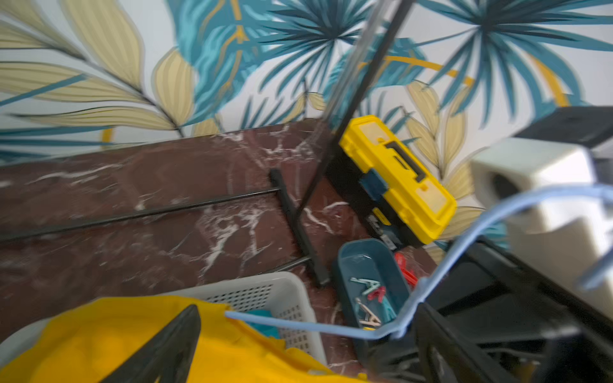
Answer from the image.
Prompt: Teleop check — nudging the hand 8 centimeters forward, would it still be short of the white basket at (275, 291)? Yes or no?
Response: Yes

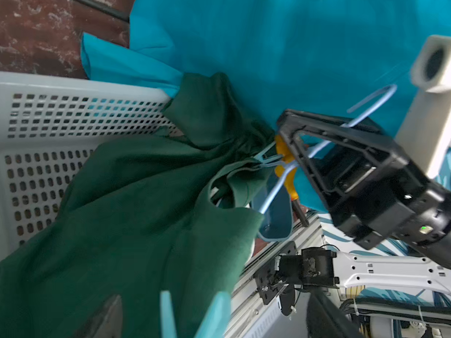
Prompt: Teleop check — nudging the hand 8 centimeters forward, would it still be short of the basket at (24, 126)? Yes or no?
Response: Yes

